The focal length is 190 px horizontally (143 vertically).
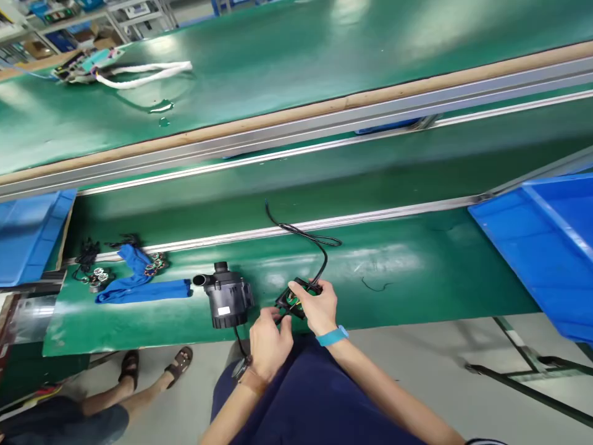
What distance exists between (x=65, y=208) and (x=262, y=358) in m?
1.058

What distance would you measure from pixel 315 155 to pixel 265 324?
80.9 centimetres

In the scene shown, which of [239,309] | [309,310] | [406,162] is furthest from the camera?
[406,162]

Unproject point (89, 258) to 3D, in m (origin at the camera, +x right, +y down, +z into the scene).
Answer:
(-0.842, 0.196, 0.617)

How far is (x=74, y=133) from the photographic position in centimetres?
20.9

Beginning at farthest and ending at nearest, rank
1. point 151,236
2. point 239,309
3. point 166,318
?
point 151,236 → point 166,318 → point 239,309

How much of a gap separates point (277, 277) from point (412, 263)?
16.02 inches

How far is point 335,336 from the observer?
1.246 ft

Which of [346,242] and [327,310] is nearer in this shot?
[327,310]

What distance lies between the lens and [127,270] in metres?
0.593

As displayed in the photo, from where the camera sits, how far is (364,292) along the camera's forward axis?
2.097ft

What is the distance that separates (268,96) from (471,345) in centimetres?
187.1

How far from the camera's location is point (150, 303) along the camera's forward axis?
556 mm

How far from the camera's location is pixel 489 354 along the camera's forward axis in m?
1.287

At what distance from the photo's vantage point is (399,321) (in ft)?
2.091

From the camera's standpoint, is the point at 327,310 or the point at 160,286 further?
the point at 160,286

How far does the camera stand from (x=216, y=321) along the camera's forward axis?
0.459 m

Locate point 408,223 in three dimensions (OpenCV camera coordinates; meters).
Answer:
(0.352, 0.006, 0.739)

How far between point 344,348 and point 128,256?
0.772m

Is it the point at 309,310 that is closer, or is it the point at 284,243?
the point at 309,310

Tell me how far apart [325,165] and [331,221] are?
0.330 meters

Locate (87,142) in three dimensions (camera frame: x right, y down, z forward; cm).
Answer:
(-28.1, -14.6, 20.6)

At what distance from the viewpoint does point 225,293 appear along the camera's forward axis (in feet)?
1.600
